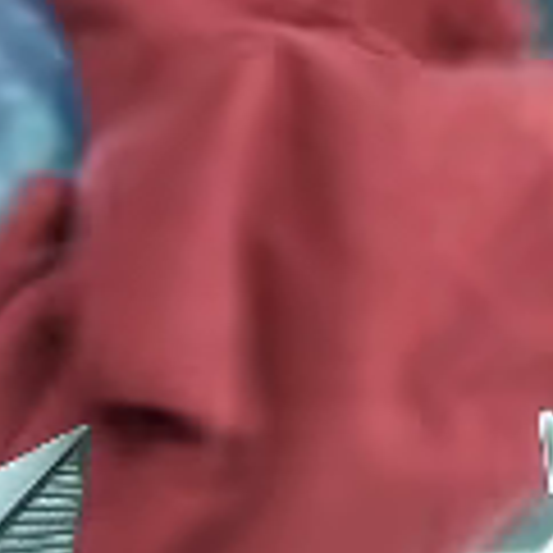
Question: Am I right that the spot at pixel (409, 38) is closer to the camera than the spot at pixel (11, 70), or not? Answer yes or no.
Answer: no

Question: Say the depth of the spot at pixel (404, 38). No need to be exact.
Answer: 17 inches

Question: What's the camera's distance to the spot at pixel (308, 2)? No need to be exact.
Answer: 16 inches

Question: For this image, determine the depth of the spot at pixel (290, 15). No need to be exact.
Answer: 16 inches

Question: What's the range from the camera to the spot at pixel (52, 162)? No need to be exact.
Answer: 15 inches

